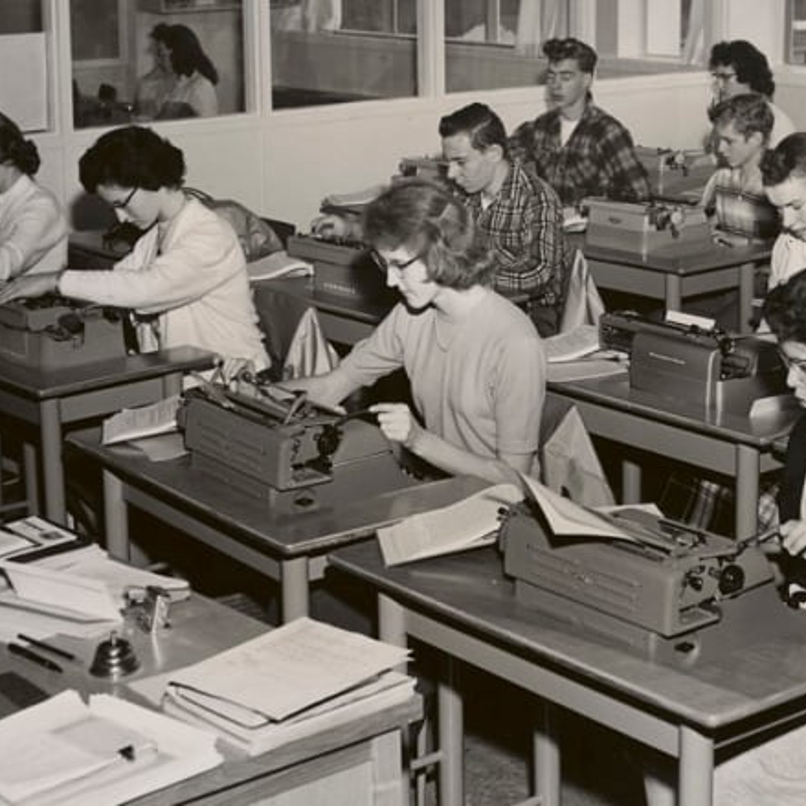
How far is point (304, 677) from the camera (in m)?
2.711
